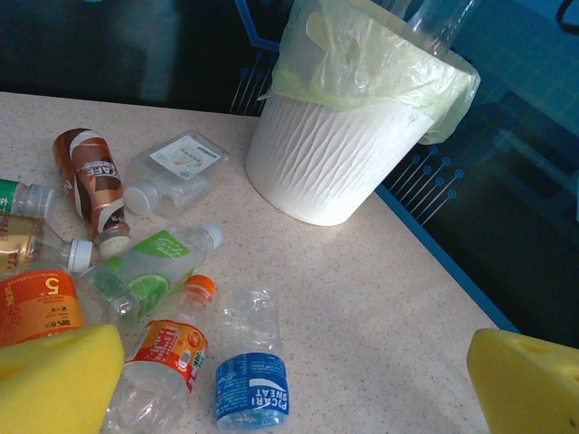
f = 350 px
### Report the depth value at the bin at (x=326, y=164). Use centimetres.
50

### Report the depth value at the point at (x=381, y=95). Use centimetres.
42

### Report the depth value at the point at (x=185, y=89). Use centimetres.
65

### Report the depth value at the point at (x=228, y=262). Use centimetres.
45

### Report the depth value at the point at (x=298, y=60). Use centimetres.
44

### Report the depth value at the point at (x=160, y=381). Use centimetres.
26

